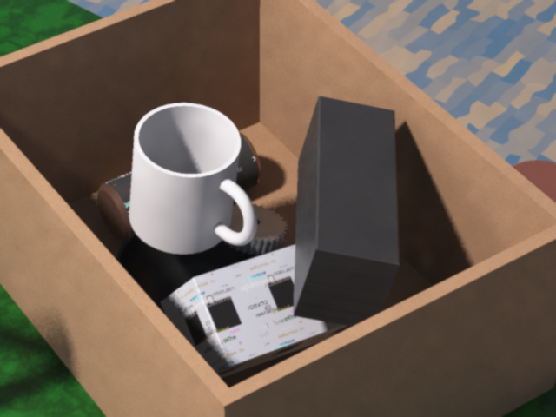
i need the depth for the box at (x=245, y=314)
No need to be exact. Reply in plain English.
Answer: 125 cm or so.
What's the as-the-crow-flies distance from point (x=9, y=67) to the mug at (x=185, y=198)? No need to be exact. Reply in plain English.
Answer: Best guess: 18 cm.
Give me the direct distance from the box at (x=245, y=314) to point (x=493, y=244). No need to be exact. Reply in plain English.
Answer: Roughly 20 cm.
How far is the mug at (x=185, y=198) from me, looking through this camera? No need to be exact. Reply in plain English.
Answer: Roughly 128 cm from the viewpoint.
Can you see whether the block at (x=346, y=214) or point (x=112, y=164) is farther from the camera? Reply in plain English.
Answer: My answer is point (x=112, y=164).
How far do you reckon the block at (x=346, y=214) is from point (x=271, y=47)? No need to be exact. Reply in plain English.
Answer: The distance is about 30 cm.
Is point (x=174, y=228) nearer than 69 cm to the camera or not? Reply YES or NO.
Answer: NO
